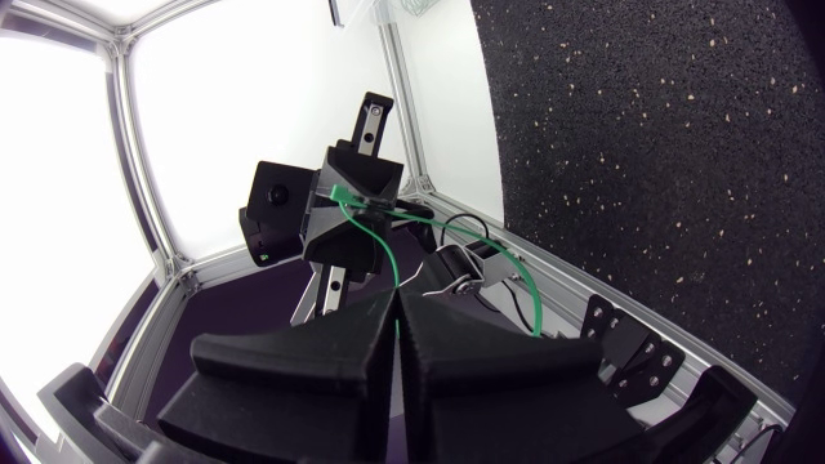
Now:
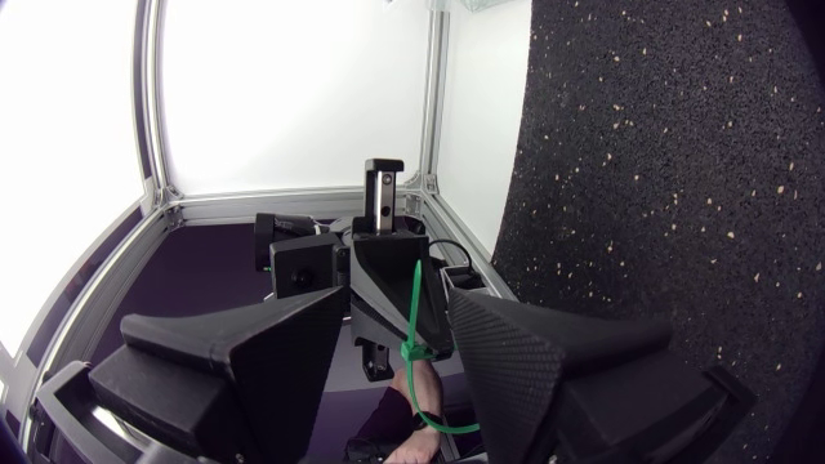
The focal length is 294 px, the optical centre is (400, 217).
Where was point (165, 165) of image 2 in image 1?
[169, 236]
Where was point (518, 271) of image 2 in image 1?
[532, 222]
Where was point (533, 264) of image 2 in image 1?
[542, 209]
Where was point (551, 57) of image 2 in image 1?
[497, 28]
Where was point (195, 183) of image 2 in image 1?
[201, 246]
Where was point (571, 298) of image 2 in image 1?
[587, 220]
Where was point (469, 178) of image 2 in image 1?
[460, 163]
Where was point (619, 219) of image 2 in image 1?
[600, 132]
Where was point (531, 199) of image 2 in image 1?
[521, 152]
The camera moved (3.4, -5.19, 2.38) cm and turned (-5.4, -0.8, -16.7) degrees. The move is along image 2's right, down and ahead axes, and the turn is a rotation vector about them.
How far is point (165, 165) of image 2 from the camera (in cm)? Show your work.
Match in image 1: (169, 236)
Lens distortion: too large to triangulate
Estimated depth ≈ 61.0 cm
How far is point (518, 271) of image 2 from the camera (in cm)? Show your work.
Match in image 1: (532, 222)
Lens distortion: too large to triangulate
Estimated depth ≈ 40.4 cm
